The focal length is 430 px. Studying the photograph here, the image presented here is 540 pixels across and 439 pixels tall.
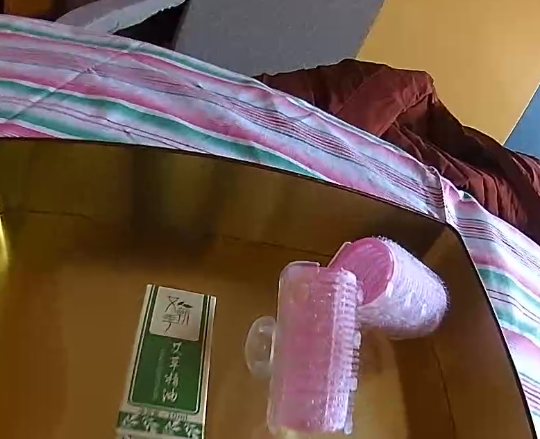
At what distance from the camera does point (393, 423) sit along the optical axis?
0.193m

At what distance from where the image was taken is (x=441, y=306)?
0.667 ft

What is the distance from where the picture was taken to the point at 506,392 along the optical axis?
0.173m

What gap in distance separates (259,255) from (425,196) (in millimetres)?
201

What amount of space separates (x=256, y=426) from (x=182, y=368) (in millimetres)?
51

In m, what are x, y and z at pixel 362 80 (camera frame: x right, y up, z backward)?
(0.117, 0.186, -0.530)

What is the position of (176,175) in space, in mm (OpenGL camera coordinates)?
(-48, 24, -221)

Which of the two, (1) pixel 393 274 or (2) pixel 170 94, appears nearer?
(1) pixel 393 274

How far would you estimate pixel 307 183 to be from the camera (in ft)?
0.757

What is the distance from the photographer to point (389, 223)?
245 mm

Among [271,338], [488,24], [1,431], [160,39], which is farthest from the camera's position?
[160,39]

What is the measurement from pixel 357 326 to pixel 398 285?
3.4cm

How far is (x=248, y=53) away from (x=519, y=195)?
622mm

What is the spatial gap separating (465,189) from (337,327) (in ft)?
1.350

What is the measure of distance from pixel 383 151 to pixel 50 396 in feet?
1.185

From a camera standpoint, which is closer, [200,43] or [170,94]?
[170,94]

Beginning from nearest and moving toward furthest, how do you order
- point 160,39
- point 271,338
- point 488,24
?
point 271,338 → point 488,24 → point 160,39

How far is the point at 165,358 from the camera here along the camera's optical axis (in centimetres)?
14.8

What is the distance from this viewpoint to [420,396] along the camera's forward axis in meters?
0.210

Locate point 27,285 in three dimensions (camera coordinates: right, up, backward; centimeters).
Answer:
(-12.1, -2.6, -18.8)

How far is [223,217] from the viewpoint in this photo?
23.9 centimetres

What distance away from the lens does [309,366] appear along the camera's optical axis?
149mm

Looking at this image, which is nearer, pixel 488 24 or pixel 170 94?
pixel 170 94
